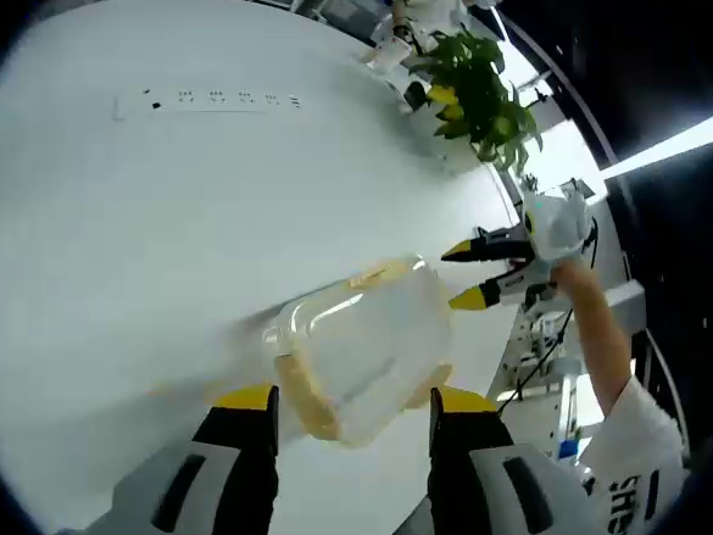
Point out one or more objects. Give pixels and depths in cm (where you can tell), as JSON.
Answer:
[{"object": "white round table", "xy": [152, 235], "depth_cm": 16.0}, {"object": "clear plastic container", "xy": [362, 347]}, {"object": "leafy potted plant", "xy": [482, 95], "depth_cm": 39.6}]

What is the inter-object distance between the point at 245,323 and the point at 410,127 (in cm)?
64.9

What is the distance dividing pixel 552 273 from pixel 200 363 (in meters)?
0.384

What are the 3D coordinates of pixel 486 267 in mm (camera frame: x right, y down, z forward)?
(351, 0, 633)

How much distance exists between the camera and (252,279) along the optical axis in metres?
0.212

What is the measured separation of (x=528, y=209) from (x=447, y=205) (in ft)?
1.156

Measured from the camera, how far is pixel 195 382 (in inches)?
5.86

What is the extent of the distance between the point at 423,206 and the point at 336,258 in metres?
0.270

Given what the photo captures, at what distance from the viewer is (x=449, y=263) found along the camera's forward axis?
47.7 centimetres

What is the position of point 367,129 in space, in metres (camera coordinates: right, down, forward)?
(0.022, -0.269, 0.454)

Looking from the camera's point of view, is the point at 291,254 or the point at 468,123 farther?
the point at 468,123

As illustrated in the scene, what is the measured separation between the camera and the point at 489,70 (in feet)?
1.178

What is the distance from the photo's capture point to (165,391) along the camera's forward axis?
12.9cm

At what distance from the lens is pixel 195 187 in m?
0.198

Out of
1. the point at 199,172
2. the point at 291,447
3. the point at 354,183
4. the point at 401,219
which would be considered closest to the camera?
the point at 291,447

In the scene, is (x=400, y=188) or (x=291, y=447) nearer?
(x=291, y=447)

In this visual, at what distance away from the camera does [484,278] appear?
591 millimetres

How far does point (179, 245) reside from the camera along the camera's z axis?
0.573ft
